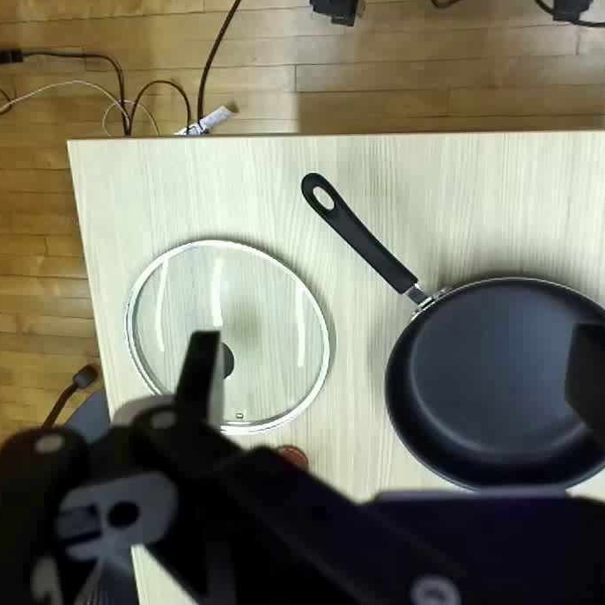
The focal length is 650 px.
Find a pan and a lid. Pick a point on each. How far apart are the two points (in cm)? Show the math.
Pan: at (486, 423), depth ≈ 80.2 cm
Lid: at (212, 286), depth ≈ 83.0 cm
Gap in the image plane ≈ 38.2 cm
Depth gap = 83.0 - 80.2 = 2.8 cm
Total distance = √(gap in the image plane² + depth gap²) = √(38.2² + 2.8²) = 38.3 cm
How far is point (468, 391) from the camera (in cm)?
79.3
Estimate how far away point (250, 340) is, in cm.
84.4
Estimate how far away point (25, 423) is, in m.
2.195
